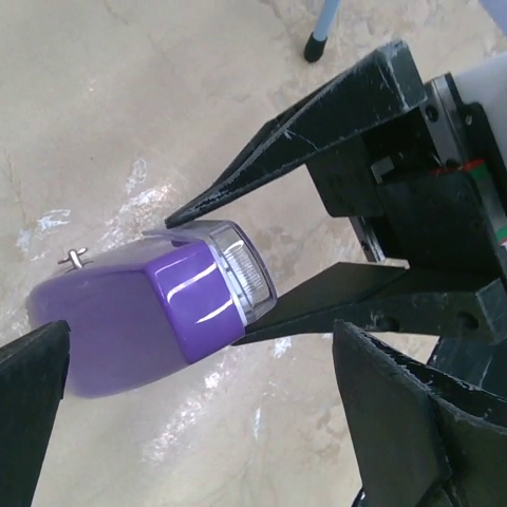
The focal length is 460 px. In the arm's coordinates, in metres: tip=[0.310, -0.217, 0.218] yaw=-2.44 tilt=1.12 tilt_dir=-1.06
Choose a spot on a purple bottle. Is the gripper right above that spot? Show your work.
Purple bottle: at (158, 303)
Going straight down, the gripper lands at: (190, 333)
Offset right in the picture ~ -0.011 m
Offset up in the picture ~ 0.010 m
Picture right, in the arm's axes = (cos(yaw), sin(yaw)) = (cos(-2.44), sin(-2.44)) = (-0.764, -0.645)
Picture up, in the arm's axes = (-sin(yaw), cos(yaw)) = (0.645, -0.764)
Move = offset right * picture right + offset up * picture up = -0.011 * (-0.764, -0.645) + 0.010 * (0.645, -0.764) = (0.015, -0.001) m
Target = tip + move = (0.310, -0.217) + (0.015, -0.001) = (0.325, -0.218) m
Distance to move = sqrt(0.015**2 + (-0.001)**2) = 0.015 m
Lined up (within 0.02 m)? 0.015 < 0.02, so yes
